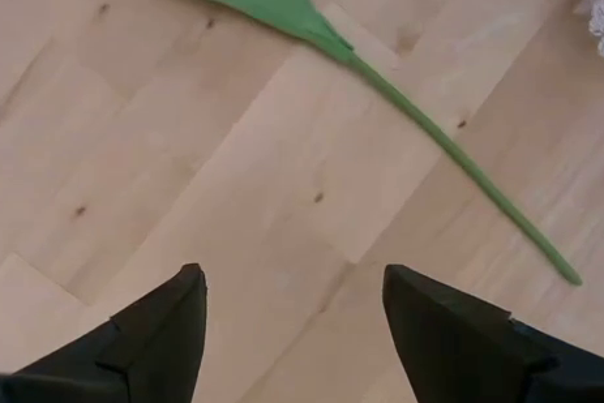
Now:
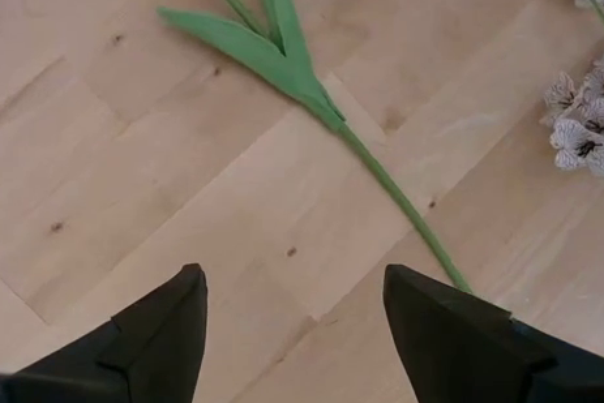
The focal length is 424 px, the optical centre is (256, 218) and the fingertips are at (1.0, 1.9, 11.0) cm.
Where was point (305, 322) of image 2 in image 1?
[343, 267]
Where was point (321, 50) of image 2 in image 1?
out of view
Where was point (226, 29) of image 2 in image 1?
out of view
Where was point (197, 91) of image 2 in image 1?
[193, 48]
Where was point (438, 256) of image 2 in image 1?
[476, 179]
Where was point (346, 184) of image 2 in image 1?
[365, 117]
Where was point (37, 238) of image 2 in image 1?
[63, 224]
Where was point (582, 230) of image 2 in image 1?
out of view
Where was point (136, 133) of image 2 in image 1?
[139, 104]
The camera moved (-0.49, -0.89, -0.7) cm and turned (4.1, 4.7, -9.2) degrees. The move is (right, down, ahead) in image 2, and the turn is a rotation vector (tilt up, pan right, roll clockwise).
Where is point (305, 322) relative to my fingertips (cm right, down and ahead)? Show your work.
Same point in image 1: (343, 267)
Lens distortion: small
Corrected for the turn = (343, 267) rotated by (-4.1, -4.7, 9.2) degrees = (297, 308)
Parallax in y = 308 − 322 = -14 px
Pixels from centre = 308 − 218 = 90 px
Depth = (focal length × move down − pixels from centre × move ahead) ÷ parallax = (424 × (-0.89) − 90 × (-0.7)) ÷ (-14) = (-377.36 − (-63)) ÷ (-14) = -314.36 ÷ (-14) = 22.5 cm
Right of the camera = (x − centre x) × depth ÷ focal length = (305 − 256) × 22.5 ÷ 424 = 2.6 cm
Down from the camera = (y − centre y) × depth ÷ focal length = (322 − 218) × 22.5 ÷ 424 = 5.5 cm
Offset = (right, down, depth) − fingertips = (2.6, 5.5, 22.5) − (1.0, 1.9, 11.0) = (1.6, 3.6, 11.5) cm
Would the fingertips close on that exact spot? no
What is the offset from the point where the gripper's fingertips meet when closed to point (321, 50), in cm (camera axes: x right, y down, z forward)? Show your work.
Same point in image 1: out of view, so can't triangulate
Estimated depth ≈ 22.5 cm
Right of the camera = (x − centre x) × depth ÷ focal length = (321 − 256) × 22.5 ÷ 424 = 3.4 cm
Down from the camera = (y − centre y) × depth ÷ focal length = (50 − 218) × 22.5 ÷ 424 = -8.9 cm
Offset = (right, down, depth) − fingertips = (3.4, -8.9, 22.5) − (1.0, 1.9, 11.0) = (2.4, -10.8, 11.5) cm
Would the fingertips close on that exact spot? no
